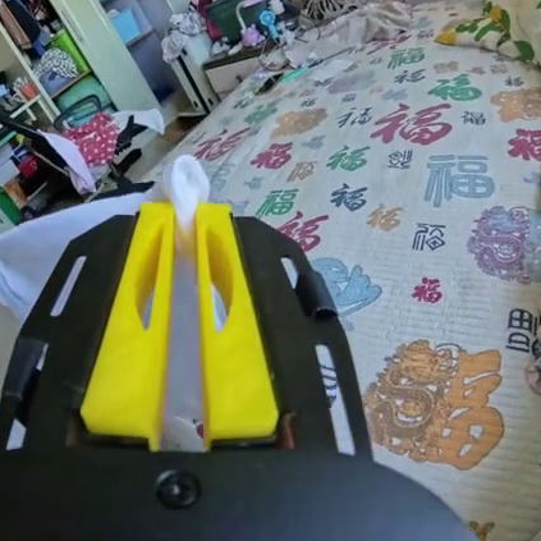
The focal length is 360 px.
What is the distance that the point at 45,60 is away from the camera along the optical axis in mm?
1814

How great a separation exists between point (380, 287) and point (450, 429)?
0.227 metres

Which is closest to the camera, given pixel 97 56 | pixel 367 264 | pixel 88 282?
pixel 88 282

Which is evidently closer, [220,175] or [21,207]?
[220,175]

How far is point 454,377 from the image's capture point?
407 millimetres

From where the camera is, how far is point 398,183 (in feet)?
2.164

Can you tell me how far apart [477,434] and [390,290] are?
23.4cm

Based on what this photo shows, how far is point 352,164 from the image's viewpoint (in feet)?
2.463

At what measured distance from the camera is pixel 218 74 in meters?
1.883

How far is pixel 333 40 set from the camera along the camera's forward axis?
4.215 ft

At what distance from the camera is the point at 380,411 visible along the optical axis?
1.350ft

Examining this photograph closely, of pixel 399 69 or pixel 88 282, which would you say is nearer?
pixel 88 282

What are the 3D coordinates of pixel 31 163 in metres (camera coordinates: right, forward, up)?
(-1.737, 2.151, 0.761)

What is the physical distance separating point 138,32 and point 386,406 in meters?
3.082

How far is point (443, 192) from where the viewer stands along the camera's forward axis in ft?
1.973

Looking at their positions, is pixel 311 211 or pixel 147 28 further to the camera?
pixel 147 28

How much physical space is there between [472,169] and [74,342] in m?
0.713

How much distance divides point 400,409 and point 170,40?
2.277m

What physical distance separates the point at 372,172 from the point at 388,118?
0.219m

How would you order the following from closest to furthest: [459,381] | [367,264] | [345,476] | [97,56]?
[345,476] < [459,381] < [367,264] < [97,56]

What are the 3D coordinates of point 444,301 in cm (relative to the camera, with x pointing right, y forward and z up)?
(24.1, 47.9, -4.7)

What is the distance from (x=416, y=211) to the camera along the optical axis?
600 millimetres

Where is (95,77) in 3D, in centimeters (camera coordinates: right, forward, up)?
(-121.9, 210.7, 137.7)
